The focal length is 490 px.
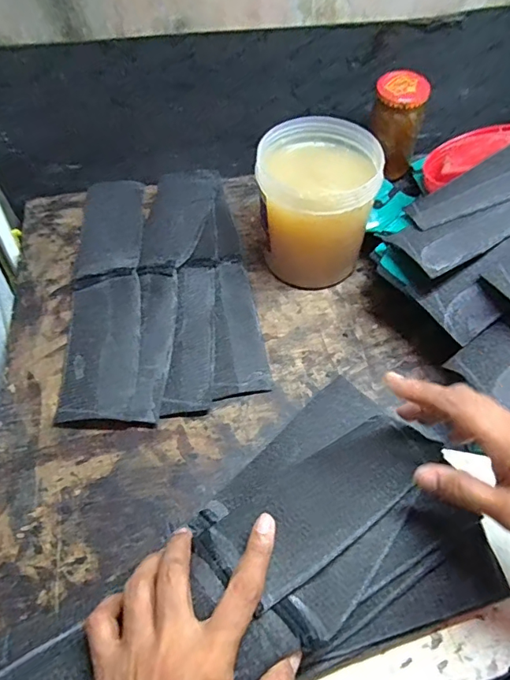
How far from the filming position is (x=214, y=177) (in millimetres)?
653

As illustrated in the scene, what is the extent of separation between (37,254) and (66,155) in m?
0.162

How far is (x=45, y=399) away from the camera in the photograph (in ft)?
1.539

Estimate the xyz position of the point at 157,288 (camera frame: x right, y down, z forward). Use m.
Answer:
(-0.102, -0.052, 0.518)

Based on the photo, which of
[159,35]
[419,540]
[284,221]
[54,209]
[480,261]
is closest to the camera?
[419,540]

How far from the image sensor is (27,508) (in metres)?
0.404

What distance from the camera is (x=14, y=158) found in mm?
645

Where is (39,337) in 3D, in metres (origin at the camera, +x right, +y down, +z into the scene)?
(-0.222, -0.001, 0.511)

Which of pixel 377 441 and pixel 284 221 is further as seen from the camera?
pixel 284 221

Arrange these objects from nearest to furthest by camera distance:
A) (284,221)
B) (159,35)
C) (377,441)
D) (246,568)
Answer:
(246,568) < (377,441) < (284,221) < (159,35)

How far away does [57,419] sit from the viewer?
1.466 feet

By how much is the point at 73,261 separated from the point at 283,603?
44.3 cm

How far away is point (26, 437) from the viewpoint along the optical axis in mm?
445

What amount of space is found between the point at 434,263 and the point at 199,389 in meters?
0.240

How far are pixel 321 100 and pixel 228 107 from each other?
0.119m

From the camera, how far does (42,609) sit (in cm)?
35.8

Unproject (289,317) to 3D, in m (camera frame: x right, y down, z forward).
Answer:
(0.037, -0.023, 0.525)

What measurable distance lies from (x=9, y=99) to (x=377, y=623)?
26.12 inches

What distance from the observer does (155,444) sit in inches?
17.25

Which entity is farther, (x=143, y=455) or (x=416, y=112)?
(x=416, y=112)

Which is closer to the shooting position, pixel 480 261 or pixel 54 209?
pixel 480 261

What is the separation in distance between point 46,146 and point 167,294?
0.967 ft

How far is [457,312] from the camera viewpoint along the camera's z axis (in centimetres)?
43.2
